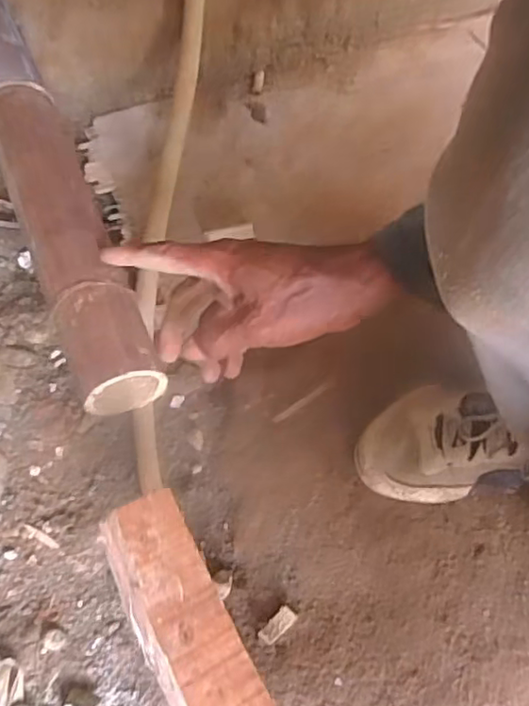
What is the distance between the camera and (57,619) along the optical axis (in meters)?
0.48

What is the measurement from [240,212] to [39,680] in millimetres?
481

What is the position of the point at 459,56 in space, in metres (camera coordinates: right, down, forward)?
(0.225, -0.339, 0.798)

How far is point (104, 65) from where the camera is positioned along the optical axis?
659mm

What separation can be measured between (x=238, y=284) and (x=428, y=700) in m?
0.36

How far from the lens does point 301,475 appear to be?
0.54 meters

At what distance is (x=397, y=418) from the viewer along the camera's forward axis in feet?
1.73

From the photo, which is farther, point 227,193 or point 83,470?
point 227,193

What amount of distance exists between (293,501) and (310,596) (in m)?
0.08

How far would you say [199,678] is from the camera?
310mm

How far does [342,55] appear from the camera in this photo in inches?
30.06

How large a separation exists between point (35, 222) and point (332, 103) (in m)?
0.42

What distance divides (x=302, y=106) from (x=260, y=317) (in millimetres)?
424

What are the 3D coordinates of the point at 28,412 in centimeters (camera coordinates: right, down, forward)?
(-21.4, 5.7, 54.0)

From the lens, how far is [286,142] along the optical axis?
2.327 ft

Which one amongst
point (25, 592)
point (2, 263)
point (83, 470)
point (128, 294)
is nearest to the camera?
point (128, 294)

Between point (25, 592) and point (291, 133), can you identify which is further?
point (291, 133)

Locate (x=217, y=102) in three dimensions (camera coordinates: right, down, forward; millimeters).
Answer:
(-55, -266, 717)

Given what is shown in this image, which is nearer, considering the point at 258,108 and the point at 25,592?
the point at 25,592

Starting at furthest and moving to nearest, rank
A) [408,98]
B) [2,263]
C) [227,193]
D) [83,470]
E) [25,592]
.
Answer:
[408,98] → [227,193] → [2,263] → [83,470] → [25,592]

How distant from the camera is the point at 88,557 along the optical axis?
50.0cm

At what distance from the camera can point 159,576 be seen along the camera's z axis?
1.066 ft

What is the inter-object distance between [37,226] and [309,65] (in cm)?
44.6
